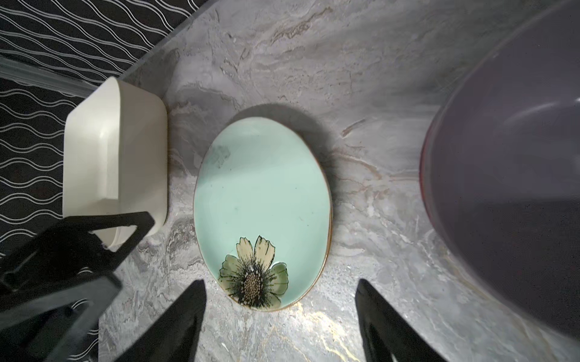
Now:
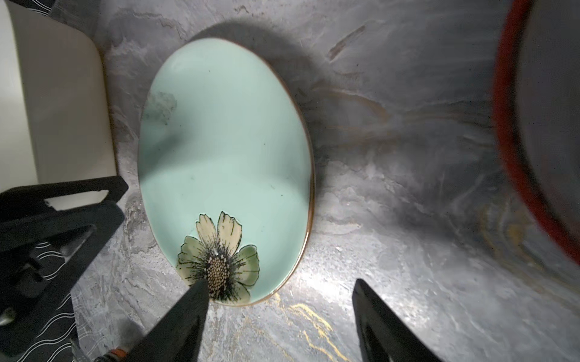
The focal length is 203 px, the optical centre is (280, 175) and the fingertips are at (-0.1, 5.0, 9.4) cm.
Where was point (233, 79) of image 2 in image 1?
[275, 143]
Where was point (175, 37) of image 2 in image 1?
[231, 107]
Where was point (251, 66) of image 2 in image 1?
[288, 137]
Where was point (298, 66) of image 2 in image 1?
[320, 138]
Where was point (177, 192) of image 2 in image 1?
[223, 219]
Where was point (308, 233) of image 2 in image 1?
[326, 255]
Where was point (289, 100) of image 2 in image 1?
[314, 159]
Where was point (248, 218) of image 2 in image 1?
[281, 241]
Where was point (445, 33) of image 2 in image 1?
[413, 130]
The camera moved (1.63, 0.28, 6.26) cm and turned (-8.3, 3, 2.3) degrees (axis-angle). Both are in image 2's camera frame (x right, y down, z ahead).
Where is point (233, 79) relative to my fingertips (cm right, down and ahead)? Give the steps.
Same point in image 1: (275, 143)
Lens distortion: small, but non-square pixels can throw off triangulation
Estimated depth ≈ 15.0 cm
Right of the camera ≈ -3.4 cm
Down from the camera ≈ -6.6 cm
Offset = (right, down, depth) - fingertips = (-3.4, -6.6, 15.0) - (-0.1, 5.0, 9.4) = (-3.3, -11.6, 5.6) cm
Between the fingers? no
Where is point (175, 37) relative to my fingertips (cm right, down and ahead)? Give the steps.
Same point in image 1: (231, 107)
Lens distortion: small
With the camera's turn undone = (231, 107) rotated by (8.3, -3, -2.3) degrees = (213, 73)
Shift in x = 213 - 175 = 38 px
Pixels from centre = 213 - 280 = -67 px
Depth = (focal length × move right - pixels from centre × move ahead) / shift = (203 × 1.63 - (-67) × 6.26) / 38 = (330.89 - (-419.42)) / 38 = 750.31 / 38 = 19.7 cm
Right of the camera ≈ -10.1 cm
Down from the camera ≈ -12.6 cm
Offset = (right, down, depth) - fingertips = (-10.1, -12.6, 19.7) - (-0.1, 5.0, 9.4) = (-10.0, -17.6, 10.3) cm
Between the fingers? no
